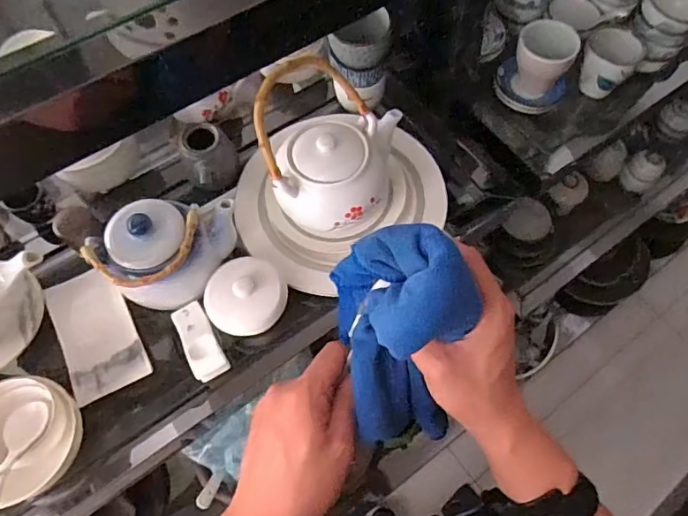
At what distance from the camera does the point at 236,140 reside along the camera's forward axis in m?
0.689

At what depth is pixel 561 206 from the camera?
3.322 ft

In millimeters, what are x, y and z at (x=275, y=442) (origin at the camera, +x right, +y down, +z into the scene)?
(-44, 119, 330)

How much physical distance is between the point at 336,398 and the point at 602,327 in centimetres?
150.6

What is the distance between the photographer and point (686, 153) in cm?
114.6

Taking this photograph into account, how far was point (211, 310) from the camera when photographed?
1.831 feet

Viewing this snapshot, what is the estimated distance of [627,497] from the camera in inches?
63.29

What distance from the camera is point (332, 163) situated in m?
0.553

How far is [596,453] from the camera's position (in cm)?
170.8

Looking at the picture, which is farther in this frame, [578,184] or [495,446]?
[578,184]

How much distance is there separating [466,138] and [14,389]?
25.38 inches

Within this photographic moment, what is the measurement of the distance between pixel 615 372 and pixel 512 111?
125.6 cm

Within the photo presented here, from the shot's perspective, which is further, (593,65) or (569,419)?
(569,419)

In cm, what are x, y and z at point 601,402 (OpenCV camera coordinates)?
(88.3, 49.4, 168.1)

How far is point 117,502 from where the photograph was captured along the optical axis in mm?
719

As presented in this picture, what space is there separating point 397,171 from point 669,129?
82.3 cm

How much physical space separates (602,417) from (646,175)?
99.5 centimetres

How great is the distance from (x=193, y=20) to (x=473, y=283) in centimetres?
26.9

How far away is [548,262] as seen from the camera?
104.3 cm

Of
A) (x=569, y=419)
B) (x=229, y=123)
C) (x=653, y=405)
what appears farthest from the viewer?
(x=569, y=419)

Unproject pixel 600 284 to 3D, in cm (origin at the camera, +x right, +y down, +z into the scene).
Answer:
(76.9, 8.1, 147.4)

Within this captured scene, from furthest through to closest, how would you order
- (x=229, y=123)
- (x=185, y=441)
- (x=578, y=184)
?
(x=578, y=184) > (x=229, y=123) > (x=185, y=441)

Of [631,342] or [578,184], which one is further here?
[631,342]
